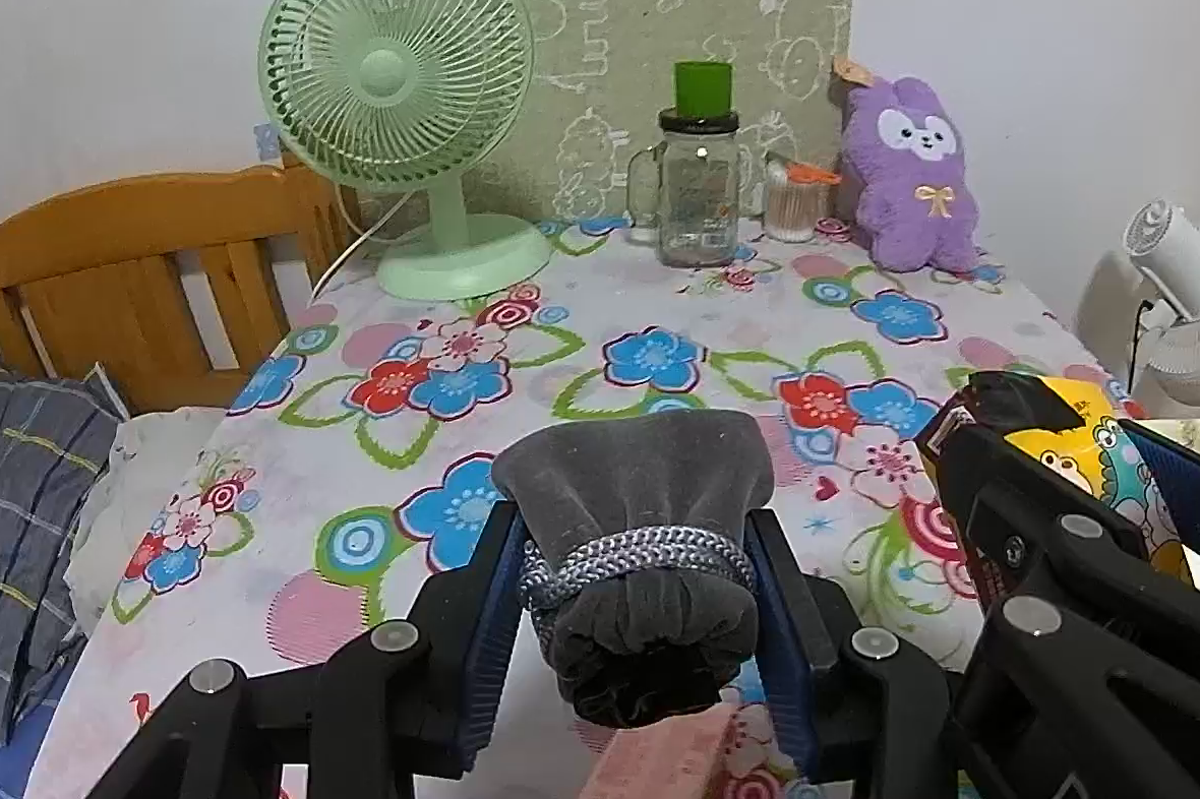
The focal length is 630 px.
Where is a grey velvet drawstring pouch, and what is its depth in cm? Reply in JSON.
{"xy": [636, 587], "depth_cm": 8.9}
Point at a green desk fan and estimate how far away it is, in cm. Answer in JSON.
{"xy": [399, 40], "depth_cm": 38.1}
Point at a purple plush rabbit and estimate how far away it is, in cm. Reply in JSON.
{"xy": [918, 214], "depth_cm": 55.4}
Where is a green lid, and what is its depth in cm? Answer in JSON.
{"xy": [699, 81], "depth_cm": 50.4}
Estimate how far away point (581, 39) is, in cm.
59.9
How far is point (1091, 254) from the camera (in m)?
0.73
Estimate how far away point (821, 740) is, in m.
0.06
